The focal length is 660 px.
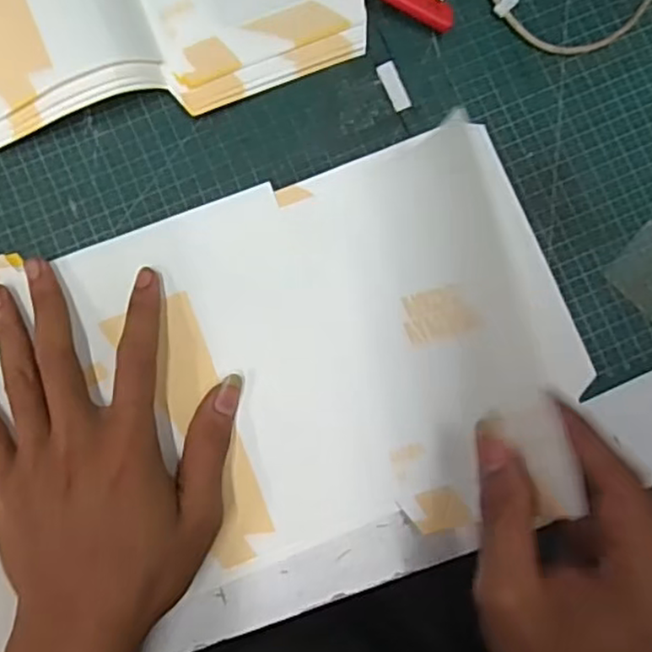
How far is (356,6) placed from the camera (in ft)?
1.119

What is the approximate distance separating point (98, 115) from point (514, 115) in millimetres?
225

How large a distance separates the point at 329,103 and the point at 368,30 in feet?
0.146

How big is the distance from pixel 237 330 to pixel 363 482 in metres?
0.100

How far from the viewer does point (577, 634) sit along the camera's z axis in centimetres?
26.7

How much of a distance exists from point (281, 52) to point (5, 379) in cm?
21.6

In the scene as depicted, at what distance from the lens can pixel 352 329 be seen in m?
0.339

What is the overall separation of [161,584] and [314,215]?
0.189 meters

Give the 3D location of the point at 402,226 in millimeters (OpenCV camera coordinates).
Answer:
(39, -51, 339)

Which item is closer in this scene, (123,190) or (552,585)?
(552,585)

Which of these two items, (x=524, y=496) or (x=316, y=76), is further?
(x=316, y=76)

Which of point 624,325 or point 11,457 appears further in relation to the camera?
point 624,325

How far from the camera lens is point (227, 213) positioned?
33.4 cm

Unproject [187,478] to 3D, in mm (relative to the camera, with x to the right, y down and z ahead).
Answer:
(-65, 71, 307)

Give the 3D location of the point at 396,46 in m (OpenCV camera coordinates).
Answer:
(0.038, -0.154, 0.355)

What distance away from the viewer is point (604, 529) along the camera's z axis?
261mm

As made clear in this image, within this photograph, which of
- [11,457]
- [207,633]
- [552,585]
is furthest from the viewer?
[207,633]

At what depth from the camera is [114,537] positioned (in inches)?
11.19

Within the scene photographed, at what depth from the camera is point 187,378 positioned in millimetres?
327

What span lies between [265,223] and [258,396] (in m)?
0.089

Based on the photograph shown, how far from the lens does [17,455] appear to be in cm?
30.0

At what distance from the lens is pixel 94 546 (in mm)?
284

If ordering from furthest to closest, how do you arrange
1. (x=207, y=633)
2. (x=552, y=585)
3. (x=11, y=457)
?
(x=207, y=633) → (x=11, y=457) → (x=552, y=585)
